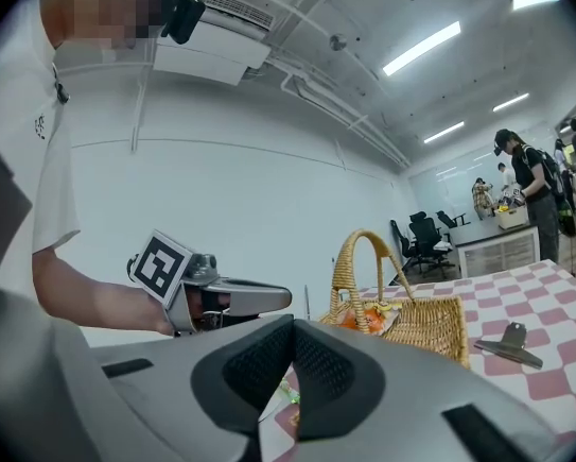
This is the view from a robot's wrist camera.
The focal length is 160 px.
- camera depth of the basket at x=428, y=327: 0.15 meters
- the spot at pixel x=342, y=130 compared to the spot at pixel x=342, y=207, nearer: The spot at pixel x=342, y=207
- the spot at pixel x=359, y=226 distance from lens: 2.14 meters
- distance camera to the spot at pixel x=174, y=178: 0.99 meters
